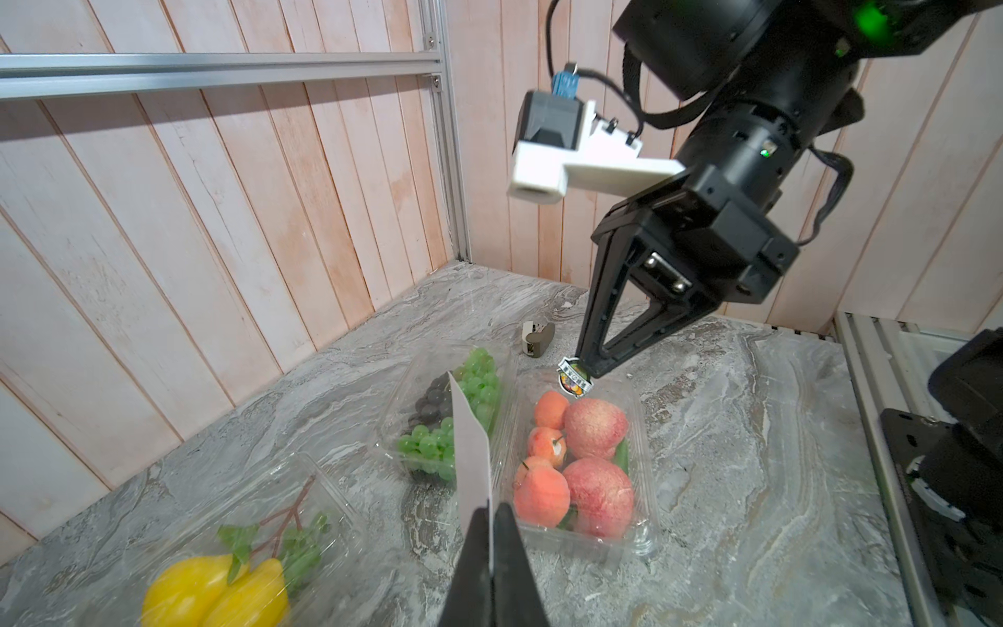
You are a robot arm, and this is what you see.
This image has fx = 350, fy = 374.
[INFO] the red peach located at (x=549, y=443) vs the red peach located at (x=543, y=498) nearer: The red peach located at (x=543, y=498).
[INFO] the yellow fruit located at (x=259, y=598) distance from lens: 25.6 cm.
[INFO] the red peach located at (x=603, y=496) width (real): 5.1 cm.
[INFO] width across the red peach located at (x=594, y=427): 5.8 cm.
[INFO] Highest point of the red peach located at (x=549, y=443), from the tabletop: 6.4 cm.
